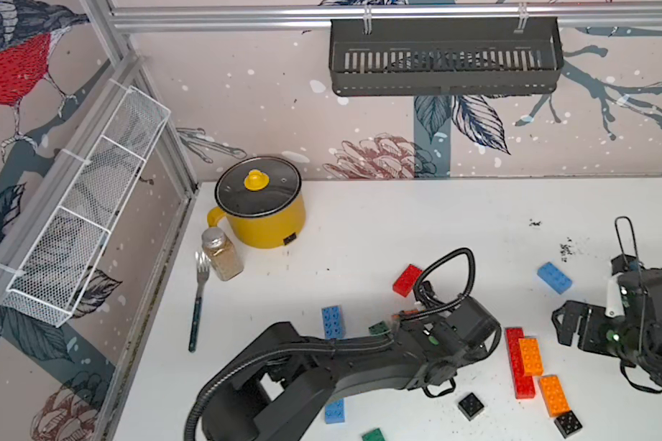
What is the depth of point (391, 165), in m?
1.246
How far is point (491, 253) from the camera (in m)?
1.092
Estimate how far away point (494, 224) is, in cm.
115.1
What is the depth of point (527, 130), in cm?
117.9
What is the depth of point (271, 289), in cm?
106.3
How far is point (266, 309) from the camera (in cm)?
101.7
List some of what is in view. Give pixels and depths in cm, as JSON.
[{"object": "yellow pot with lid", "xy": [259, 208], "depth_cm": 101.7}, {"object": "black lego brick attached", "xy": [568, 423], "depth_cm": 85.1}, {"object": "teal handled spoon", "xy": [202, 263], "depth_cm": 107.5}, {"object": "black small lego brick", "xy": [470, 404], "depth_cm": 87.0}, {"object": "small glass jar", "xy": [225, 259], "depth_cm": 101.6}]
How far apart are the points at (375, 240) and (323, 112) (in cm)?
30.4
